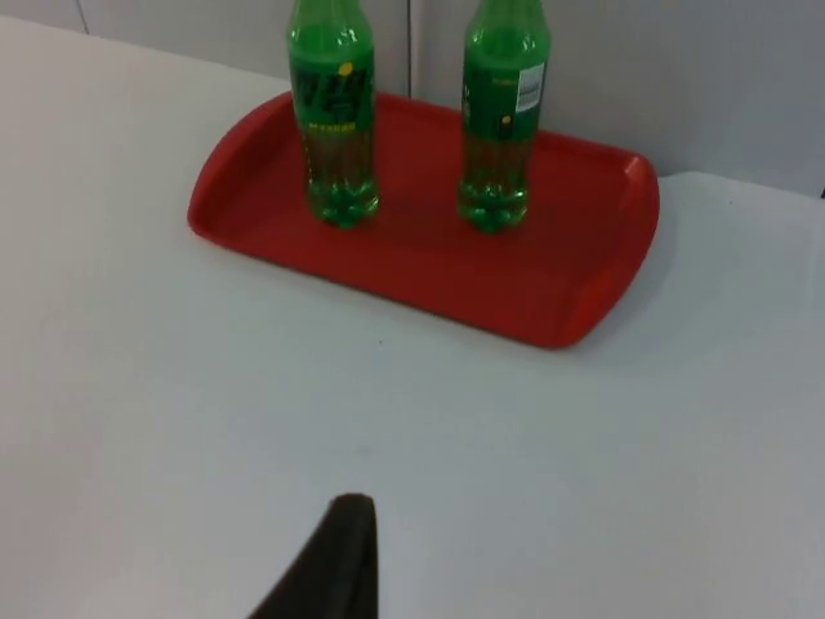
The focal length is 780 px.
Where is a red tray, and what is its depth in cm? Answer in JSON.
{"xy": [539, 283], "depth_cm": 62.9}
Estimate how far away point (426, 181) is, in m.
0.72
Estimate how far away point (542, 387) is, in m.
0.56
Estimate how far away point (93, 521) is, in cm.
49.4
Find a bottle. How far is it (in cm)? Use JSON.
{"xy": [330, 45], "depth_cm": 55.2}
